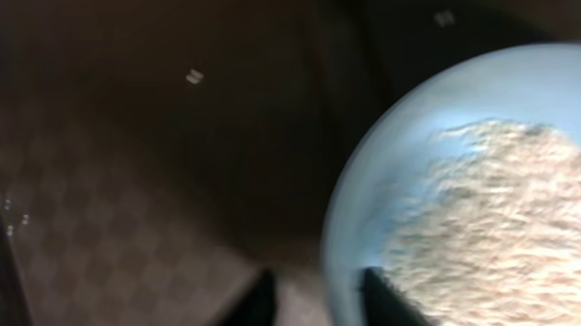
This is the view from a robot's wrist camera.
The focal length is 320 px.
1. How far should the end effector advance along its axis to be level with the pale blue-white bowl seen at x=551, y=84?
4.7 cm
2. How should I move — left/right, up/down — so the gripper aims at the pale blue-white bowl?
right by 8.7 cm, up by 5.1 cm
